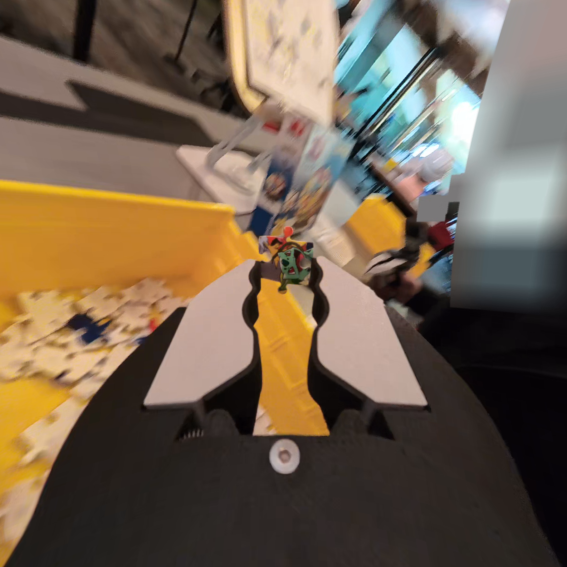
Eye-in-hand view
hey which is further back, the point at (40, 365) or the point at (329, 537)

The point at (40, 365) sits farther back.

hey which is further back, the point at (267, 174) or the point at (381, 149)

The point at (381, 149) sits farther back.

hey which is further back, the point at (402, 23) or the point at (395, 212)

The point at (402, 23) sits farther back.

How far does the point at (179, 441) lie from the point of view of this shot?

About 5.5 centimetres.

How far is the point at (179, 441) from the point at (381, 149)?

525.4 centimetres

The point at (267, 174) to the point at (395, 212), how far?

Somewhere around 62.5 centimetres.

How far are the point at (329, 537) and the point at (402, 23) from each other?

Straight line: 593.9 centimetres.

